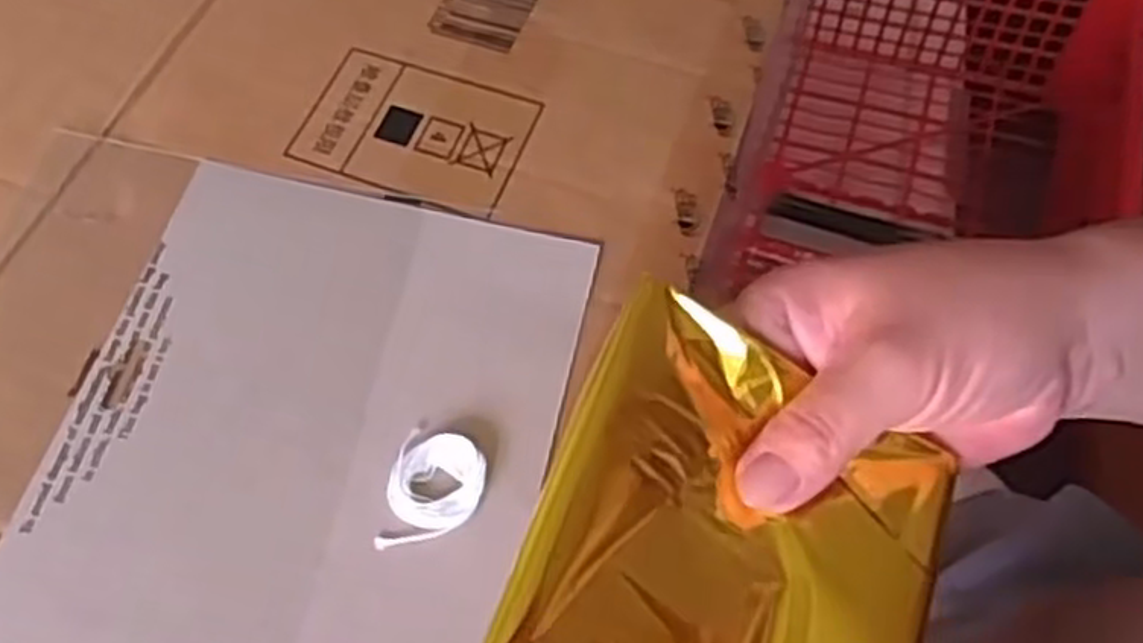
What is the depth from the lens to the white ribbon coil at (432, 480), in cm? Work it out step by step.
Opposite edges: (432, 428), (432, 540)
Actual span across the view ~ 3.7 cm
Span in pixels = 540 - 428 = 112 px
Focal length ~ 1050 px
Depth = focal length * actual span / span in pixels = 1050 * 3.7 / 112 = 34.7 cm
